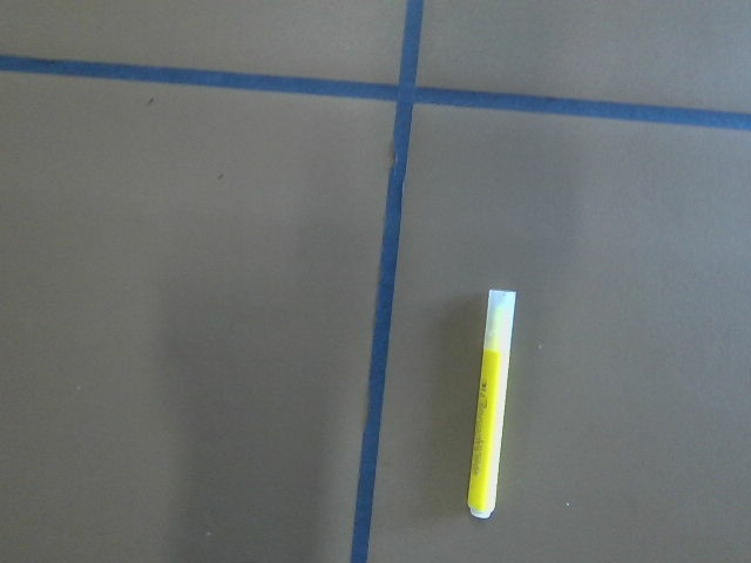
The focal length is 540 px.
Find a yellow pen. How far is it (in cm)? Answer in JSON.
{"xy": [487, 404], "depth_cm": 31.7}
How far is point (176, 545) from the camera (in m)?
0.333
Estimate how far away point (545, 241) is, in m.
0.328
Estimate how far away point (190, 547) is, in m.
0.333
